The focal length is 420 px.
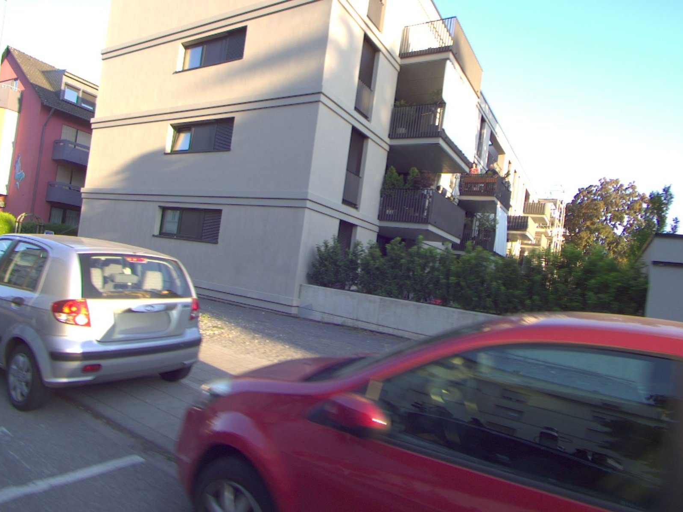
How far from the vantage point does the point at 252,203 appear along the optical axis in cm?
1279

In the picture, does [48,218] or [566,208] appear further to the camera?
[566,208]

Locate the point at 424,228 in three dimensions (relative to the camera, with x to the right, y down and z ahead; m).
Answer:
(2.86, -0.89, 14.35)

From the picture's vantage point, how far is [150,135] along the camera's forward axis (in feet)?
53.0

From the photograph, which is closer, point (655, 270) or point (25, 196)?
point (655, 270)

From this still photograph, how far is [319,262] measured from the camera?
39.1 ft

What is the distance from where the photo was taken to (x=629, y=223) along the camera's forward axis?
50693mm

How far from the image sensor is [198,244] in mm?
14048

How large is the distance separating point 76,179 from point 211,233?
23.1m

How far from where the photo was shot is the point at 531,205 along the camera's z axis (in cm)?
3974

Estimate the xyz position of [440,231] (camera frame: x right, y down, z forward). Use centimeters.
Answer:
(362, -86, 1522)

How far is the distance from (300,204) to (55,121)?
26.6 meters

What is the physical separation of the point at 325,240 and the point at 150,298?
25.6 ft

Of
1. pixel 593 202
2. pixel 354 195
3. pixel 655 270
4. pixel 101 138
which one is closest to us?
pixel 655 270

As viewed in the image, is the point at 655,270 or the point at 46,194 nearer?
the point at 655,270

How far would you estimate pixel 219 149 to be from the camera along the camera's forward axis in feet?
46.3

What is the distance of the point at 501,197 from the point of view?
902 inches

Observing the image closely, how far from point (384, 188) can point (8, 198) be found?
28.6 meters

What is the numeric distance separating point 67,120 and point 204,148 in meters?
21.8

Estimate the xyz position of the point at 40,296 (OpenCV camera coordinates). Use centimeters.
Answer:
(-260, 34, 372)

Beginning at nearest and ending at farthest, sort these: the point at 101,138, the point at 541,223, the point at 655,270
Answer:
the point at 655,270 < the point at 101,138 < the point at 541,223

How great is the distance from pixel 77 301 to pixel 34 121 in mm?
32486

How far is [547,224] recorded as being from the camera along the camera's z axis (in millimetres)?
42062
